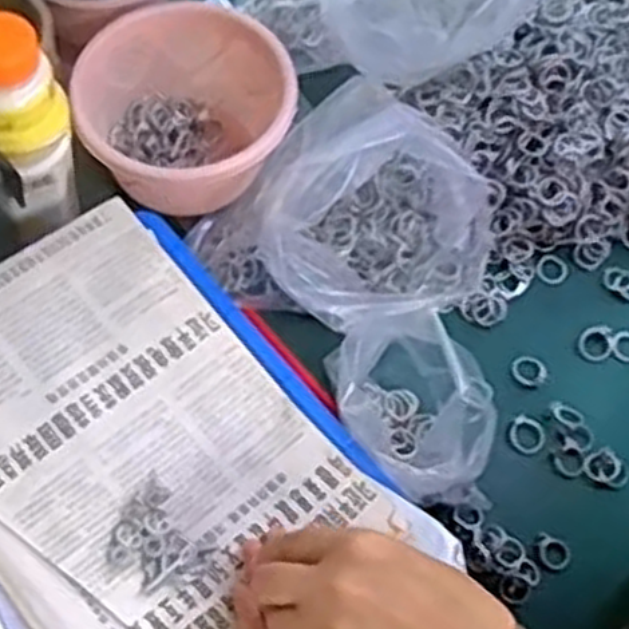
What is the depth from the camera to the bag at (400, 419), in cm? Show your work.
Edge pixels: (352, 323), (479, 477)
Actual size across the line of sight ≈ 12.4 cm
Size in the image = √((479 - 352)² + (477 - 323)²) = 200 px
Focal length ≈ 1000 px
Distance = focal length × actual size / size in the image = 1000 × 12.4 / 200 = 62.0 cm
